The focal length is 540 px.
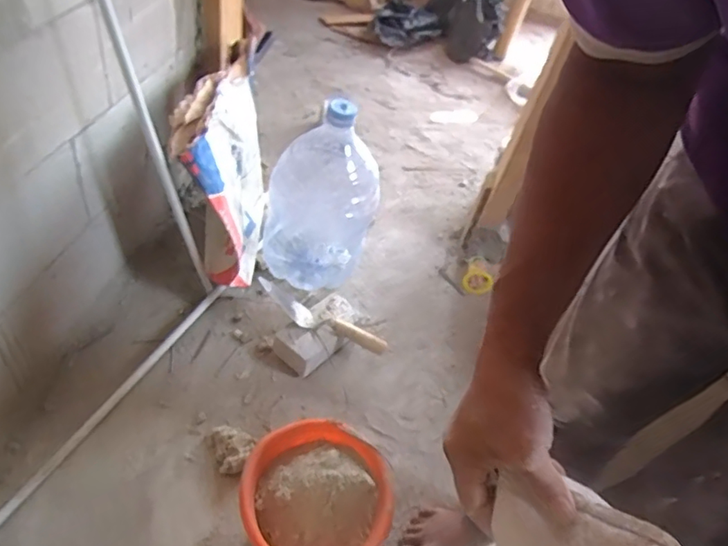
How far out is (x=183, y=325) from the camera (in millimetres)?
1138

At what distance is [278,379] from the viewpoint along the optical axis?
1104 mm

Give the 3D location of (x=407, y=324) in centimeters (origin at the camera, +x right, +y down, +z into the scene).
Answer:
(9.6, 11.7, 126.4)

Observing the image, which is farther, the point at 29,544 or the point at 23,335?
the point at 23,335

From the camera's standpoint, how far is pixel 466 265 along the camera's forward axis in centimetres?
138.1

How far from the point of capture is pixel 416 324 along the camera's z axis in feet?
4.166

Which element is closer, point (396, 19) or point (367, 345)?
point (367, 345)

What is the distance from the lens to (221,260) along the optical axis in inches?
45.46

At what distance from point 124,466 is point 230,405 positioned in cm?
21.7

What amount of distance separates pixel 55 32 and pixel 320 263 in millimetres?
663

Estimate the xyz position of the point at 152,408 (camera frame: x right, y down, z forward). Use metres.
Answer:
(-0.406, 0.260, 1.010)

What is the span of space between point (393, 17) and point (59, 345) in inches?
66.65

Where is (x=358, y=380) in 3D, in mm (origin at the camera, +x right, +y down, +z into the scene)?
(-15, 219, 1118)

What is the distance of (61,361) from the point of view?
1007 millimetres

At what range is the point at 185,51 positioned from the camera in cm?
114.8

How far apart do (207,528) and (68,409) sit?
1.242ft

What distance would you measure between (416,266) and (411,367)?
1.058ft

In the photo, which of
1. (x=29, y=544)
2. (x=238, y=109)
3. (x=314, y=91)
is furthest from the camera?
(x=314, y=91)

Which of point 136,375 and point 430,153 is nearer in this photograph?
point 136,375

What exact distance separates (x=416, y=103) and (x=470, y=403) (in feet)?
5.393

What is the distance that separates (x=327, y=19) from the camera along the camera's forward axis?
7.208 ft

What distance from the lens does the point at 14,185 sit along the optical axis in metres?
0.772

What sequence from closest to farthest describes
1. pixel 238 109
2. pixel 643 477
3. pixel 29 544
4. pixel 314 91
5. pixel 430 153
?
1. pixel 643 477
2. pixel 29 544
3. pixel 238 109
4. pixel 430 153
5. pixel 314 91
